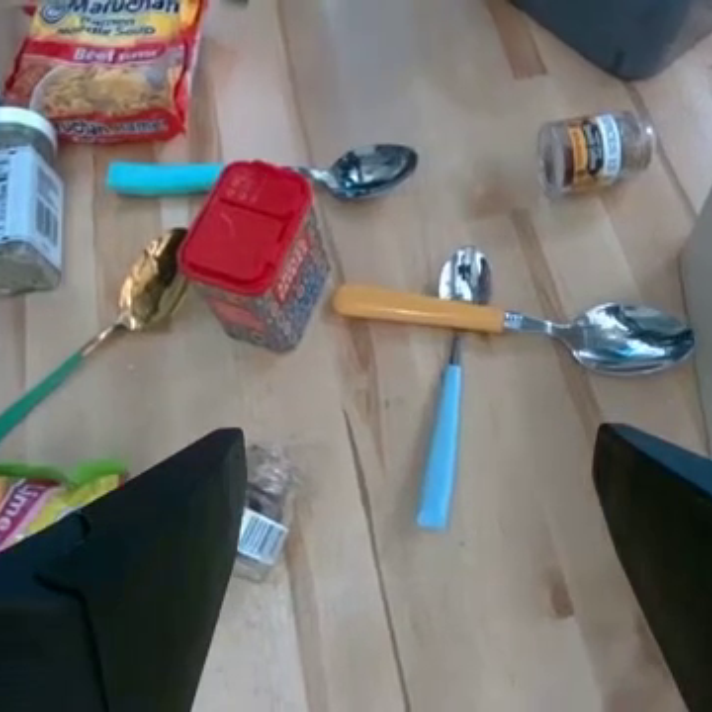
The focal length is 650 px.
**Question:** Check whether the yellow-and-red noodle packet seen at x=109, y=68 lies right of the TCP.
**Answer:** No.

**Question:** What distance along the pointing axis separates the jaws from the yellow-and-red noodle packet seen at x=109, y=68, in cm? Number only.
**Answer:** 34.9

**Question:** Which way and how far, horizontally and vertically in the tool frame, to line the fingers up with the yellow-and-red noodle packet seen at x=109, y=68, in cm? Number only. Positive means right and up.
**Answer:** -18.0, 8.2

